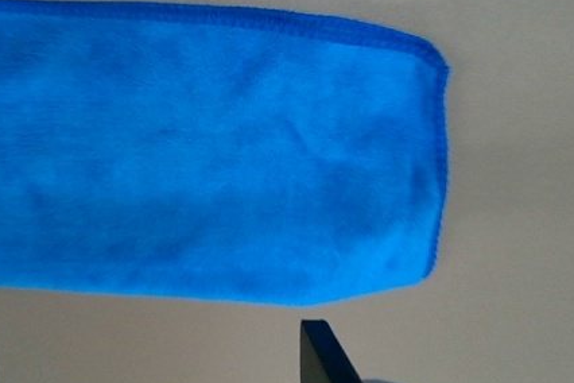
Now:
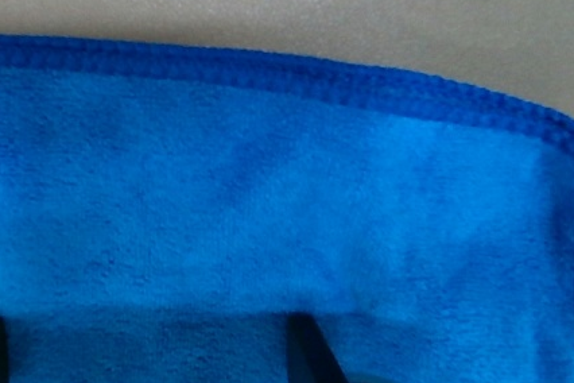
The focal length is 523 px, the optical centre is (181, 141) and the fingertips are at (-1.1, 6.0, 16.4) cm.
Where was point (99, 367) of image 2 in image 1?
[166, 192]
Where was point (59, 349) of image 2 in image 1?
[144, 181]
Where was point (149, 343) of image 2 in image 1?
[195, 178]
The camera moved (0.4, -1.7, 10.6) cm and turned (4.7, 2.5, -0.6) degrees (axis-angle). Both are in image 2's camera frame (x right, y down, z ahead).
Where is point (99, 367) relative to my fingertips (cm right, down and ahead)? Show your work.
Match in image 1: (166, 192)
Lens distortion: small
With the camera's turn undone = (166, 192) rotated by (-4.7, -2.5, 0.6) degrees = (142, 236)
Shift in y = 236 − 367 = -131 px
Pixels from centre = 236 − 141 = 95 px
Depth = (focal length × move down − pixels from centre × move ahead) ÷ shift = (523 × (-1.7) − 95 × 10.6) ÷ (-131) = (-889.1 − 1007) ÷ (-131) = -1896.1 ÷ (-131) = 14.5 cm
Right of the camera = (x − centre x) × depth ÷ focal length = (99 − 181) × 14.5 ÷ 523 = -2.3 cm
Down from the camera = (y − centre y) × depth ÷ focal length = (367 − 141) × 14.5 ÷ 523 = 6.3 cm
Offset = (right, down, depth) − fingertips = (-2.3, 6.3, 14.5) − (-1.1, 6.0, 16.4) = (-1.2, 0.3, -1.9) cm
Between the fingers? yes
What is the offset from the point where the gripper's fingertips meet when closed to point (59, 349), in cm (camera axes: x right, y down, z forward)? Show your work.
Match in image 1: (144, 181)
Lens distortion: small
With the camera's turn undone = (144, 181) rotated by (-4.7, -2.5, 0.6) degrees = (120, 224)
Shift in y = 224 − 349 = -125 px
Pixels from centre = 224 − 141 = 83 px
Depth = (focal length × move down − pixels from centre × move ahead) ÷ shift = (523 × (-1.7) − 83 × 10.6) ÷ (-125) = (-889.1 − 879.8) ÷ (-125) = -1768.9 ÷ (-125) = 14.2 cm
Right of the camera = (x − centre x) × depth ÷ focal length = (59 − 181) × 14.2 ÷ 523 = -3.3 cm
Down from the camera = (y − centre y) × depth ÷ focal length = (349 − 141) × 14.2 ÷ 523 = 5.6 cm
Offset = (right, down, depth) − fingertips = (-3.3, 5.6, 14.2) − (-1.1, 6.0, 16.4) = (-2.2, -0.4, -2.2) cm
Between the fingers? maybe
